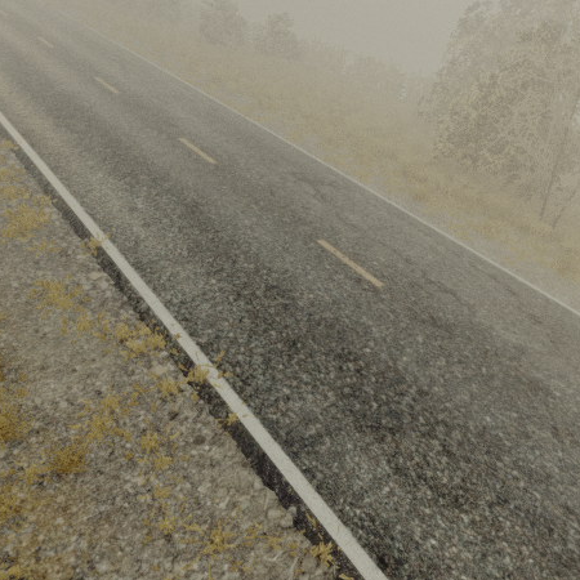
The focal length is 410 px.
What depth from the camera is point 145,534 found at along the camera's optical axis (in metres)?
4.08

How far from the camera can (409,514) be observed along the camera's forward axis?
4.34 meters

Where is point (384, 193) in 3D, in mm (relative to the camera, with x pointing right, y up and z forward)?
(2864, 2872, 12080)

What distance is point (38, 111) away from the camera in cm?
1170

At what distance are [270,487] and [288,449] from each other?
45cm

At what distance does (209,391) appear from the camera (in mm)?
5368

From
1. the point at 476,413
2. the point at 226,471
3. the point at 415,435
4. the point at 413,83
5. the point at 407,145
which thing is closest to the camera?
the point at 226,471

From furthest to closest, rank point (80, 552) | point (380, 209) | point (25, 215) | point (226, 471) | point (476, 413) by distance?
1. point (380, 209)
2. point (25, 215)
3. point (476, 413)
4. point (226, 471)
5. point (80, 552)

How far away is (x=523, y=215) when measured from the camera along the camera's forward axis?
1192 cm

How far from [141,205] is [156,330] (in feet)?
11.7

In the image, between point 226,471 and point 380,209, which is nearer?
point 226,471

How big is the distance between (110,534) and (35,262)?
4.70 metres

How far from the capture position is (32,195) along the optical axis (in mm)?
8610

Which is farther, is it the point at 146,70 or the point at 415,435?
the point at 146,70

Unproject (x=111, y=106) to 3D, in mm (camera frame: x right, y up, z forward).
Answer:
(-5325, 5563, 12967)

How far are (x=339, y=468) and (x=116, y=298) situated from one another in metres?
4.22

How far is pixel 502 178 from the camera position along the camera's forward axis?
14.6 m

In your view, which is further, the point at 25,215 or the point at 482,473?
the point at 25,215

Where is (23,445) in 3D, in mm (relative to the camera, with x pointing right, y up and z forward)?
(-2776, -1633, 4617)

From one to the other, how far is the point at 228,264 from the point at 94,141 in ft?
19.6

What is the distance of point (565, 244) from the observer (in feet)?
35.9

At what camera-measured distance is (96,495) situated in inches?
170

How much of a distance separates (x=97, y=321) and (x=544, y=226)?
1123 cm
